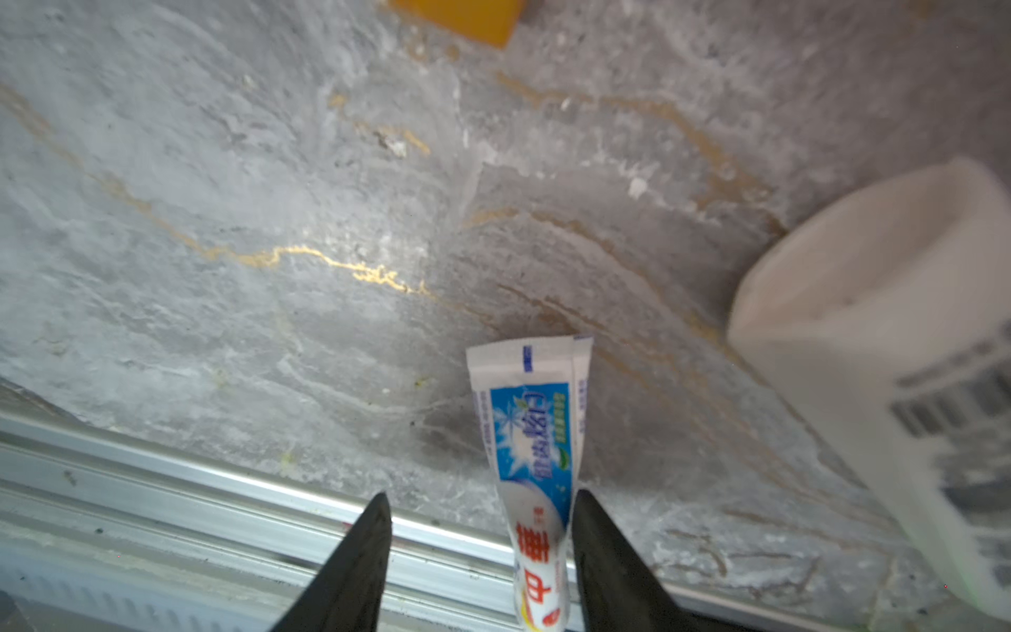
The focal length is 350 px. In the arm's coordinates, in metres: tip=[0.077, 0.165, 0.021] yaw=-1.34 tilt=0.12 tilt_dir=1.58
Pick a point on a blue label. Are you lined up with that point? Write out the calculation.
Blue label: pixel (528, 409)
Where the gripper would land: (493, 465)
Error right in the image ~ 0.010 m
Error up in the image ~ 0.033 m
Image right, in the arm's axes = (cos(yaw), sin(yaw)) = (cos(-1.34), sin(-1.34)) = (0.229, -0.973)
Image up, in the arm's axes = (-sin(yaw), cos(yaw)) = (0.973, 0.229)
Move = error right * image right + error up * image up = 0.010 * (0.229, -0.973) + 0.033 * (0.973, 0.229) = (0.034, -0.002) m
New position = tip + move = (0.077, 0.165) + (0.034, -0.002) = (0.111, 0.163) m
Distance to move = sqrt(0.034**2 + (-0.002)**2) = 0.034 m
Lined up (within 0.02 m)? 0.034 >= 0.02, so no
